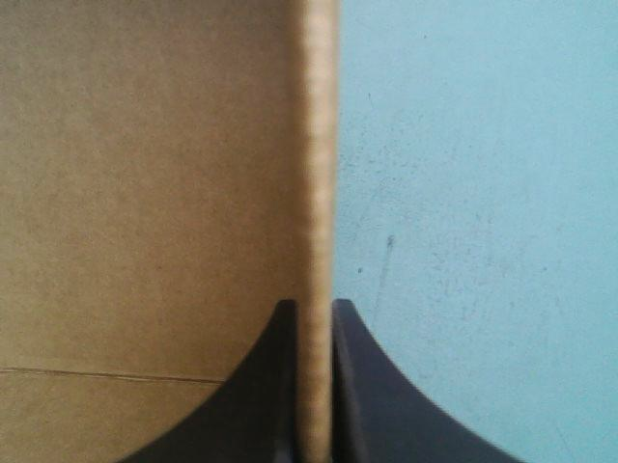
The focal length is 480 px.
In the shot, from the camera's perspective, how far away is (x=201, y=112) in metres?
0.153

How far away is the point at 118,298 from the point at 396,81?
36.3cm

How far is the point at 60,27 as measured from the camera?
154 millimetres

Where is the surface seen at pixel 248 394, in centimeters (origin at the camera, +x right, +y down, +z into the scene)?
(-1.0, 3.0, 7.7)

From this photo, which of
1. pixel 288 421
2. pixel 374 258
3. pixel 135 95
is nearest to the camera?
pixel 288 421

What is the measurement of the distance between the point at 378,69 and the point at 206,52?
1.121 ft

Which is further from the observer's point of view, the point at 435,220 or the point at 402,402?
the point at 435,220

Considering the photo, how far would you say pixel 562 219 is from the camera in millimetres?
421

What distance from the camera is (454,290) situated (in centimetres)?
40.1

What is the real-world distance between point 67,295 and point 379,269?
0.906 ft

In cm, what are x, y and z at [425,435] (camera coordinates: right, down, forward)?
(1.6, 3.1, 6.5)

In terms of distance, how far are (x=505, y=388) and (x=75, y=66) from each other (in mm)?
371

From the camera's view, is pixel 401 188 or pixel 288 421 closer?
pixel 288 421

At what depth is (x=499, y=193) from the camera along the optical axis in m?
0.428

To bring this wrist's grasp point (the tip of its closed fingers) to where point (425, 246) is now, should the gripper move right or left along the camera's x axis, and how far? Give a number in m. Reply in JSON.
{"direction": "right", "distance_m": 0.100}

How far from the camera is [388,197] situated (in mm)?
426

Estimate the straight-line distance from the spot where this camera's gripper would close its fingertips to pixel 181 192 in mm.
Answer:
69

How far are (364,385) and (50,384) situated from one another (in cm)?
14.6

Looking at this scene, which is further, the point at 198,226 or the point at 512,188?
the point at 512,188

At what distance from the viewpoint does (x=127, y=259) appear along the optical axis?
0.548ft

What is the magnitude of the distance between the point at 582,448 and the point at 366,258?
217mm

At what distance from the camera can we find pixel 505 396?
0.376 meters

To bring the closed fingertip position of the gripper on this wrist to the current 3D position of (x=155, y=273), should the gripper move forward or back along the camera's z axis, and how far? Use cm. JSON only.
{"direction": "forward", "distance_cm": 4.4}

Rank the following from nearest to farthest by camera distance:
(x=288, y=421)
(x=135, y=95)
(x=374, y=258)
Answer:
1. (x=288, y=421)
2. (x=135, y=95)
3. (x=374, y=258)

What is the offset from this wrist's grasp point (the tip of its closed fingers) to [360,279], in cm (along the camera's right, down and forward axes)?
(4.3, 2.7, 28.0)

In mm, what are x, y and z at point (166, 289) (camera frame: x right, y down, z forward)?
(-49, 28, 167)

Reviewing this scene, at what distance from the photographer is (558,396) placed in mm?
377
